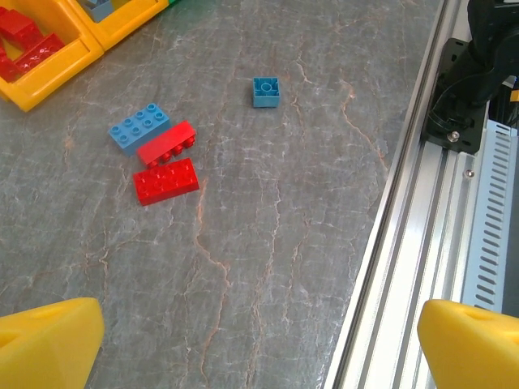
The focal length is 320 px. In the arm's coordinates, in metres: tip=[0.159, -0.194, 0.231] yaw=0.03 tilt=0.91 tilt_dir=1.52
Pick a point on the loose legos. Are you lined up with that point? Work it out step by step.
Loose legos: at (166, 181)
Going straight down, the gripper lands at: (239, 339)
Gap right in the picture ~ -0.080 m
Gap up in the picture ~ 0.152 m
Picture right, in the arm's axes = (cos(yaw), sin(yaw)) = (cos(0.03), sin(0.03)) = (1.000, 0.030)
Picture up, in the arm's axes = (-sin(yaw), cos(yaw)) = (-0.030, 1.000)
Move = gap right * picture right + gap up * picture up = -0.080 * (1.000, 0.030) + 0.152 * (-0.030, 1.000) = (-0.085, 0.150) m
Goal = tip + move = (0.159, -0.194) + (-0.085, 0.150) = (0.074, -0.044) m
Length of the move = sqrt((-0.085)**2 + 0.150**2) = 0.172 m
Lined up (within 0.02 m)? 0.172 >= 0.02, so no
